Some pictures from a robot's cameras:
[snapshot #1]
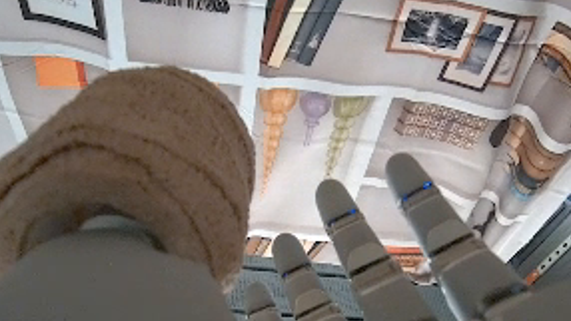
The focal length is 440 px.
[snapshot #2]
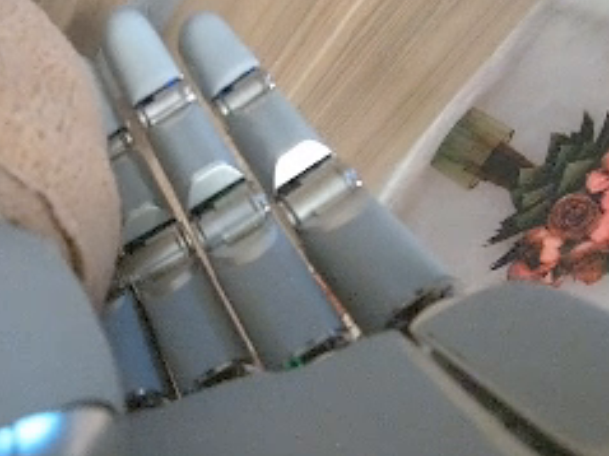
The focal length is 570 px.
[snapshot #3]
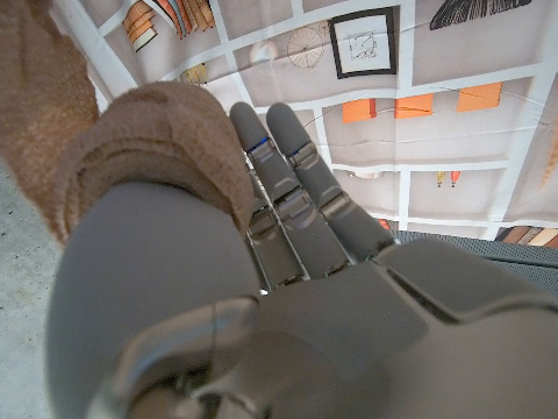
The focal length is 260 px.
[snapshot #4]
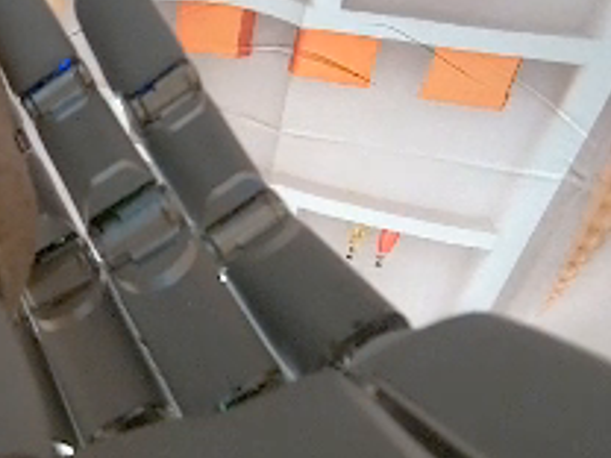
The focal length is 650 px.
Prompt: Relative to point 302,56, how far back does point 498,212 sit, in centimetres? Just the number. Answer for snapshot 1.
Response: 21.0

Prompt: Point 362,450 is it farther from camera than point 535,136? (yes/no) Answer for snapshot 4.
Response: No.

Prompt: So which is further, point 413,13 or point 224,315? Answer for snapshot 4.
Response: point 413,13

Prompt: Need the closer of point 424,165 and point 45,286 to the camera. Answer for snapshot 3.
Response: point 424,165

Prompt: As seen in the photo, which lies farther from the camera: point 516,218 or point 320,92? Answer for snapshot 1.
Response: point 516,218

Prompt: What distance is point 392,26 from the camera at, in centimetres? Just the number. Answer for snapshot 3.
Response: 45.0

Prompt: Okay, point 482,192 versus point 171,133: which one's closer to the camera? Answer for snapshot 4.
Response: point 171,133

